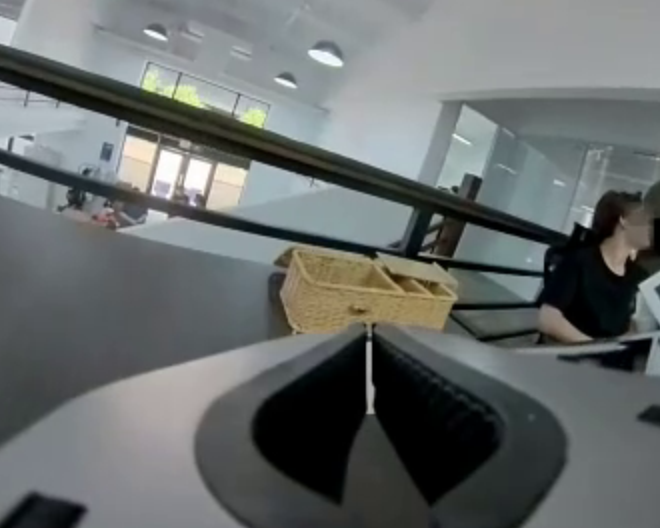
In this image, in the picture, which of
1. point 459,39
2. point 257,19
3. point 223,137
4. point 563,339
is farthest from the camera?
point 257,19

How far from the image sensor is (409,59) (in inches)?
143.01

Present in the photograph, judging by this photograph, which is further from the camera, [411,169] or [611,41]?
[411,169]

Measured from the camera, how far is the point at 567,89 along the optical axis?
1.649 metres

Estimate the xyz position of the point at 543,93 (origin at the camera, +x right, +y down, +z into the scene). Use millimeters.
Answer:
(1834, -1374, 1896)

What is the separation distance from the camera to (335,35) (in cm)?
473.5

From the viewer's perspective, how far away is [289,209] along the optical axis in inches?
85.46

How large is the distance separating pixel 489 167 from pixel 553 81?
2345 mm

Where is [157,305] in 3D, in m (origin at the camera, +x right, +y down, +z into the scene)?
(-0.242, 0.066, 0.414)

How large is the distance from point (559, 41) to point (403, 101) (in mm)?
2603

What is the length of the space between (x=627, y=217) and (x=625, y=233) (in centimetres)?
6.3

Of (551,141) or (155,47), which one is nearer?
(551,141)

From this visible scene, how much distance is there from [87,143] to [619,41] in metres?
8.784

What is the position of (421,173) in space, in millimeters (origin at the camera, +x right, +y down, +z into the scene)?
(1187, -1156, 3665)

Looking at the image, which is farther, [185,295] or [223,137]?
[223,137]

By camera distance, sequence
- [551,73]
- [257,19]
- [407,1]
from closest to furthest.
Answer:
[551,73] < [407,1] < [257,19]

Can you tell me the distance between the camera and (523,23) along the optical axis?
188.6cm

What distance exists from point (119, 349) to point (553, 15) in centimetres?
334.8

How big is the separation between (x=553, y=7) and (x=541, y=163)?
2580mm

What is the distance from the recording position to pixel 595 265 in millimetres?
919

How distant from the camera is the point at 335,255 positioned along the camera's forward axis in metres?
0.580

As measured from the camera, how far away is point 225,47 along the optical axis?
4.946m

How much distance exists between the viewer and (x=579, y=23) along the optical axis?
1.405m
